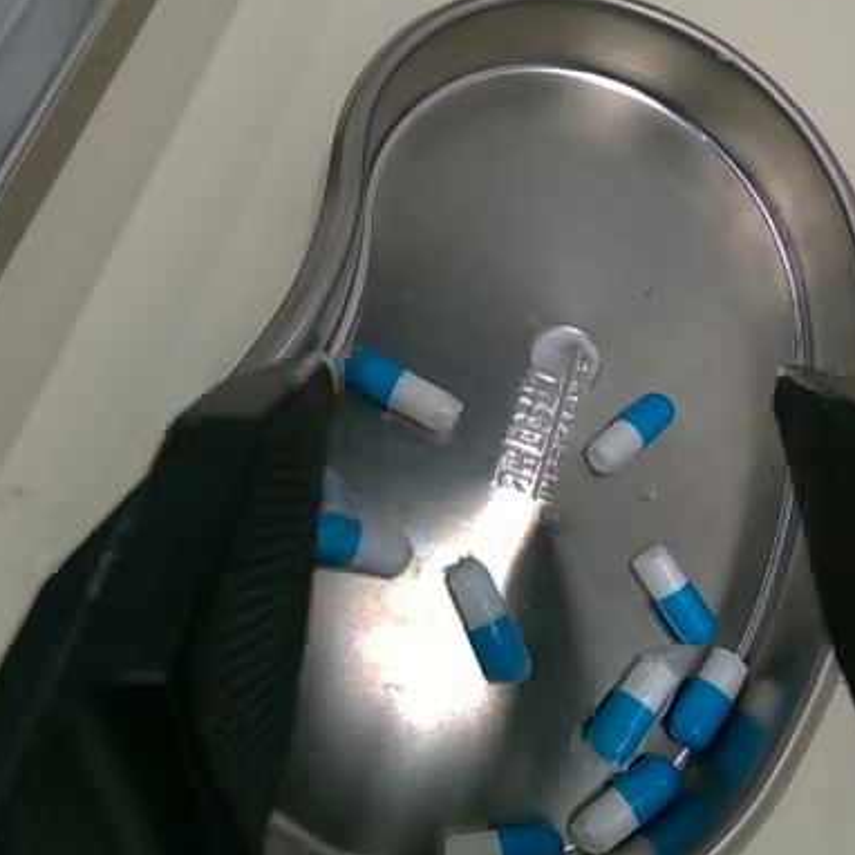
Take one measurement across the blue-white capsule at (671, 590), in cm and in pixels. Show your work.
True span ≈ 2.0 cm
Opposite edges: (644, 550), (706, 643)
Span in the image = sqrt((706 - 644)^2 + (643 - 550)^2) = 112 px
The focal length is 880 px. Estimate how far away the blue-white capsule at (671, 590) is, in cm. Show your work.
Depth = focal length * true span / span in the image = 880 * 2.0 / 112 = 15.7 cm
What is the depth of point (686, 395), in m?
0.178
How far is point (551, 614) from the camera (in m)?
0.157
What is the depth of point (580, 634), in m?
0.157
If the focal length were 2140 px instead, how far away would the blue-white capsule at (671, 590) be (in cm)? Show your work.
Depth = focal length * true span / span in the image = 2140 * 2.0 / 112 = 38.2 cm
